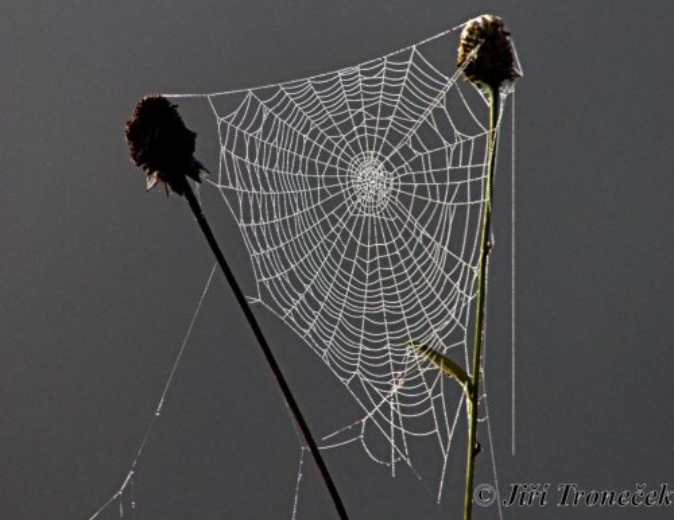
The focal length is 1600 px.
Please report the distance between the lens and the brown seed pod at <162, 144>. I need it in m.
0.328
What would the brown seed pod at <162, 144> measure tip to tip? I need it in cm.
2.1
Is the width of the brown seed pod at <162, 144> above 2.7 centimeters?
no
